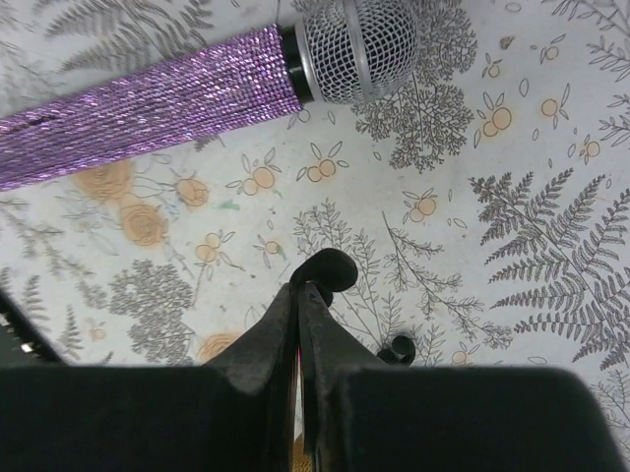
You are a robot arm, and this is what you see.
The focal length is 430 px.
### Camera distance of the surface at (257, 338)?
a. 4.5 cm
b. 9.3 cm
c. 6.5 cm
b

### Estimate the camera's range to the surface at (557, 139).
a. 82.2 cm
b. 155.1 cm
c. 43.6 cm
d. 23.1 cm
d

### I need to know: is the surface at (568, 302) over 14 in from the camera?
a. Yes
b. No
b

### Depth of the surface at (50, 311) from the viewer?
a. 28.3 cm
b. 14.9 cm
a

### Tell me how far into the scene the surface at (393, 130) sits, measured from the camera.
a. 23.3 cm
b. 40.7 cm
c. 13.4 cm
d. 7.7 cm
a

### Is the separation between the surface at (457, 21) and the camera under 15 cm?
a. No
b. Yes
a

